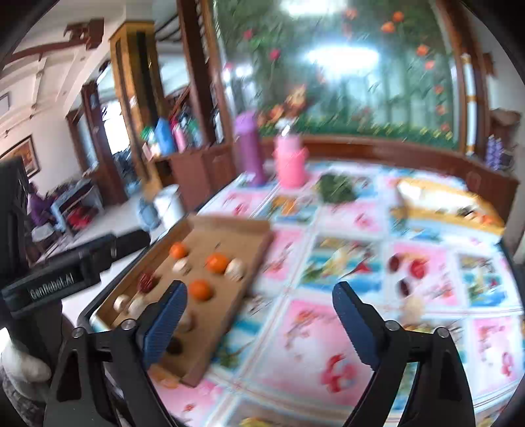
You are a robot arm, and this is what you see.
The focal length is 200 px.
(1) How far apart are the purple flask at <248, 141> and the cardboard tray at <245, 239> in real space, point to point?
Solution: It's about 0.298 m.
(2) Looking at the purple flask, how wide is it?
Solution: I'd put it at 0.061 m.
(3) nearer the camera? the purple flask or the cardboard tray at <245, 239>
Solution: The cardboard tray, it seems.
